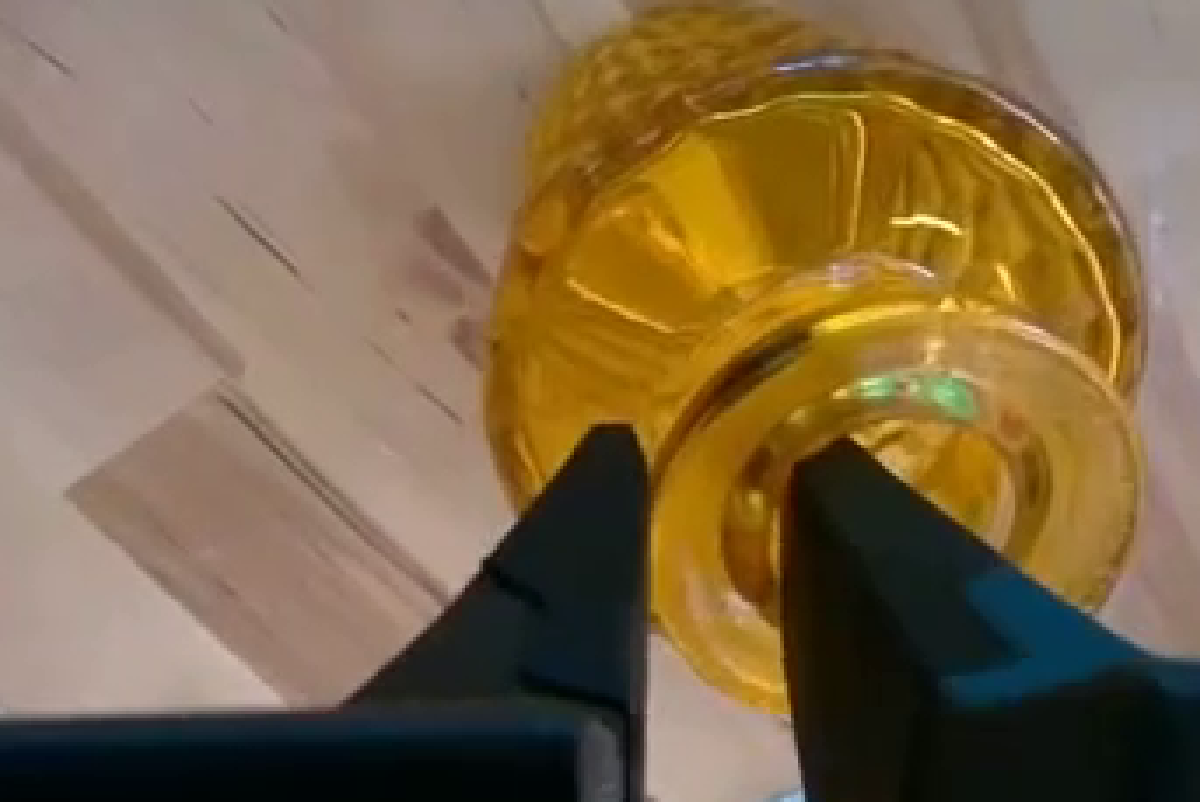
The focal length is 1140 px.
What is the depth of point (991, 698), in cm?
5.8
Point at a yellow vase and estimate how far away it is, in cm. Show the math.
Pixel: (820, 264)
Opposite edges: (494, 300), (1134, 439)
Size in pixels = √((1134 - 494)² + (439 - 300)²) = 655 px
Actual size ≈ 6.7 cm
Distance from the camera = focal length × actual size / size in pixels = 1140 × 6.7 / 655 = 11.7 cm
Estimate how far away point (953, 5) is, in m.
0.18
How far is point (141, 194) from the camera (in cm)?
18.5
